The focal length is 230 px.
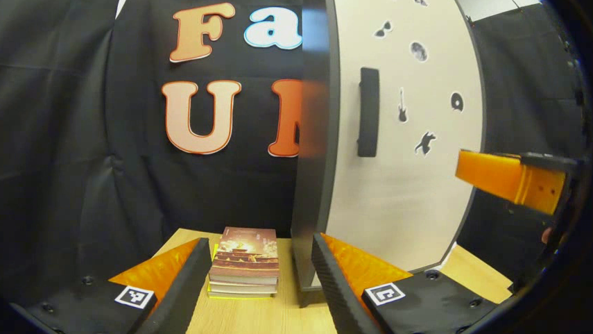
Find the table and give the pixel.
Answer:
(245,331)

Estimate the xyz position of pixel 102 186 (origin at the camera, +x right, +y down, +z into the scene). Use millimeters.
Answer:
(-789, 125, 673)

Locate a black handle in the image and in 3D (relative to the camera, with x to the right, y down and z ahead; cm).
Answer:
(367, 111), at (10.9, -9.0, 31.5)

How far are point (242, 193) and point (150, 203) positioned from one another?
46.7cm

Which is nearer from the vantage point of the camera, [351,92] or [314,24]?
[351,92]

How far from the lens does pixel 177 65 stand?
2.427ft

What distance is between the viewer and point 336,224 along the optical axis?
1.296 ft

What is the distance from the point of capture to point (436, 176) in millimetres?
395

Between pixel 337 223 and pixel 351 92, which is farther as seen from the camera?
pixel 337 223

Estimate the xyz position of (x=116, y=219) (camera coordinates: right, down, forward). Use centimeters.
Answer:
(-77.3, 30.2, 73.5)

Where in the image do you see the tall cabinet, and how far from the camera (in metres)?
(404, 192), 0.394 metres

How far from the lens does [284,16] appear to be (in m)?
0.754

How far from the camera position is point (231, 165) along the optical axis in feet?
2.800

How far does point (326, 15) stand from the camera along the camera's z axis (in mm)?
307

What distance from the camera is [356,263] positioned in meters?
0.113

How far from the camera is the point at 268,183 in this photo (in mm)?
876

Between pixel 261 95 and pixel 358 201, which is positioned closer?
pixel 358 201

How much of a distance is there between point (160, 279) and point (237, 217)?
867 mm

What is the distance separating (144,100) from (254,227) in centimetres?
78.8

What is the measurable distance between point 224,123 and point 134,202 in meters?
0.603
